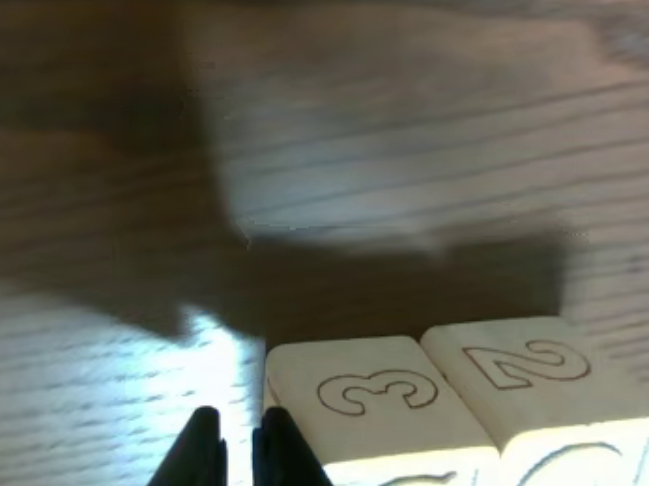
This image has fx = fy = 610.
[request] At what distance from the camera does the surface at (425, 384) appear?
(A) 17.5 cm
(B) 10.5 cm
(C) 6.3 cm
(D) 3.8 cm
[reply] B
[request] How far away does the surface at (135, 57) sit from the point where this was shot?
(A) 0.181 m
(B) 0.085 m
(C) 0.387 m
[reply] B
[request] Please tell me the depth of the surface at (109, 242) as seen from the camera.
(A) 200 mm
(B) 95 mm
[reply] B
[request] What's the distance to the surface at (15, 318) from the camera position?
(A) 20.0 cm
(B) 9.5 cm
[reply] B
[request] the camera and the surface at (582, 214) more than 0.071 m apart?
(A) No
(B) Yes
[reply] B
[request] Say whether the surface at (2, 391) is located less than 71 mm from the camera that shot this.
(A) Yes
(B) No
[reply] B
